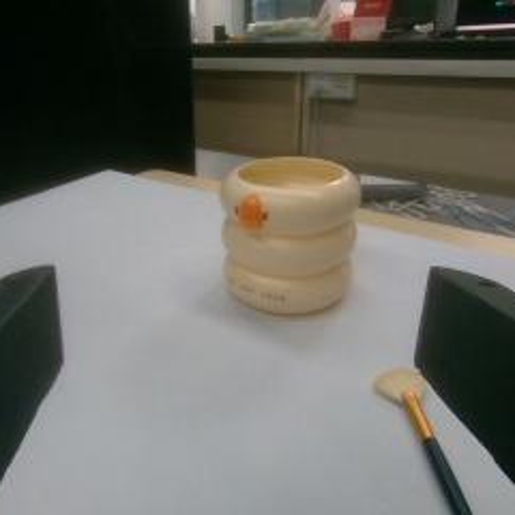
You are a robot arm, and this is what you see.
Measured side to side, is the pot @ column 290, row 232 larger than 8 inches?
Nope
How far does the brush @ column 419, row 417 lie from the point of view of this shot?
Roughly 9.8 inches
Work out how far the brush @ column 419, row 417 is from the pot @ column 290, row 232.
Roughly 5.3 inches
